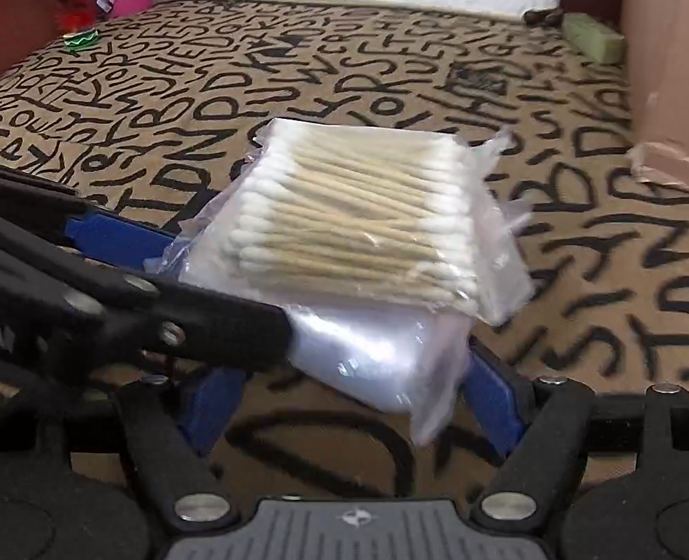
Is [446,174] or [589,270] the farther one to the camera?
[589,270]

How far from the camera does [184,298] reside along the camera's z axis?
112 millimetres

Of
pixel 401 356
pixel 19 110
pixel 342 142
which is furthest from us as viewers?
pixel 19 110

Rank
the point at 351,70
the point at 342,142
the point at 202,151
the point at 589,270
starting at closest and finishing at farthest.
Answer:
the point at 342,142 → the point at 589,270 → the point at 202,151 → the point at 351,70

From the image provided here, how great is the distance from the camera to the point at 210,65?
1.244 ft

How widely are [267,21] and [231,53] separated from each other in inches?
3.65

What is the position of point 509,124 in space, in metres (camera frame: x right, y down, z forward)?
(0.095, -0.088, 0.282)

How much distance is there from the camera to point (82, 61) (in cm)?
44.0

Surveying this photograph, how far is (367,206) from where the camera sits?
0.141m

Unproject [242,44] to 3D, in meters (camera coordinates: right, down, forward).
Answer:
(-0.089, -0.201, 0.412)

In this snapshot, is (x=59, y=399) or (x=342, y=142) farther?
(x=342, y=142)

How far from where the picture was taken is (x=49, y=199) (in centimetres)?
16.8

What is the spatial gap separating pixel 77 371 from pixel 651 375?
0.174 meters

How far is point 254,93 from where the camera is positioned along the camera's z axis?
33.2 cm

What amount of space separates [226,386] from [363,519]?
0.075 metres

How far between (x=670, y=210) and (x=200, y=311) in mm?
220

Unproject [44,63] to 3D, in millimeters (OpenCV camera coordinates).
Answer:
(-323, -222, 455)

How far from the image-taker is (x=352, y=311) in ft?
0.486

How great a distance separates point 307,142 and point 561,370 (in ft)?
0.376

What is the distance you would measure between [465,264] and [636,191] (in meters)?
0.156

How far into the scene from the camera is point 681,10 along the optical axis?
6.52 inches

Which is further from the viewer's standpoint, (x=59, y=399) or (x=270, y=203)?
(x=270, y=203)

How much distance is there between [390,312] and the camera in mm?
143
